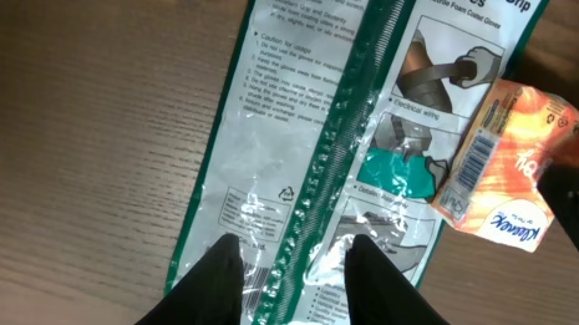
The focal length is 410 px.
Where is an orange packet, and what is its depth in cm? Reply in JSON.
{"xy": [529, 133], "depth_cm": 18.5}
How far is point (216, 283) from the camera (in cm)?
7.5
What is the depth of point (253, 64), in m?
0.20
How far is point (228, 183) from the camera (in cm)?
20.8
